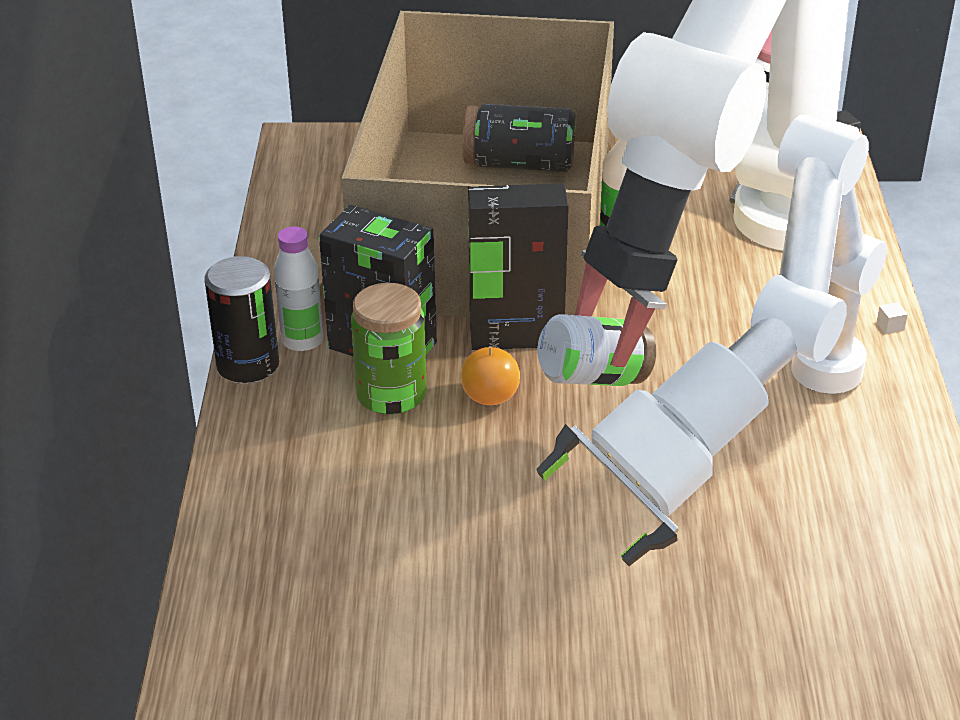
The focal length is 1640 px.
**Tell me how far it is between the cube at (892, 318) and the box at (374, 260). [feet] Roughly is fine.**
2 feet

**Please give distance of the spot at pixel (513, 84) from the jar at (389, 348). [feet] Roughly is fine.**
2 feet

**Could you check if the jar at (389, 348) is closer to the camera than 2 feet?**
No

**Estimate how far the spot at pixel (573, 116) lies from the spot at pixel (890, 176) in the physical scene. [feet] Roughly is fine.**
6 feet

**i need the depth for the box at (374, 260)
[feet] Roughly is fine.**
5 feet

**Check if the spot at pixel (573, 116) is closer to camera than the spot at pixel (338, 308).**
No

